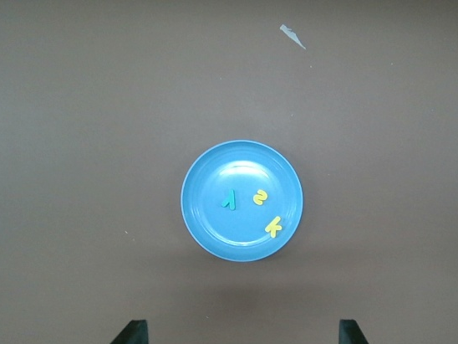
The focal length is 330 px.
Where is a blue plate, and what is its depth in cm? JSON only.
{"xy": [205, 226], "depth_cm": 54.3}
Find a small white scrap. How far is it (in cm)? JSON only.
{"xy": [292, 35], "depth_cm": 53.3}
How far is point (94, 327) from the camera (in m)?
0.566
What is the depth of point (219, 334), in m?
0.570
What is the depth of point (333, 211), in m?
0.556
